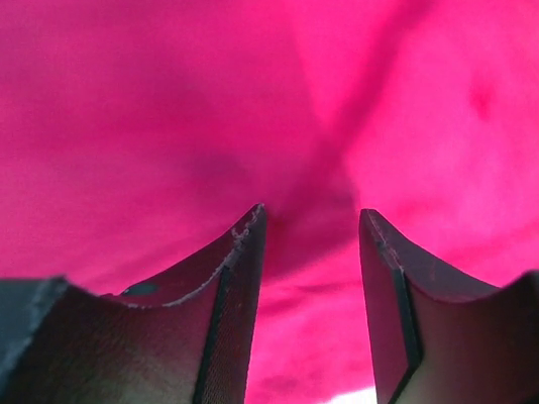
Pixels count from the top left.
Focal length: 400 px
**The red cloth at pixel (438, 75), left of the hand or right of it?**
right

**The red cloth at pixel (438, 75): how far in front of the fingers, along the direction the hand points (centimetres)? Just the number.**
5.0

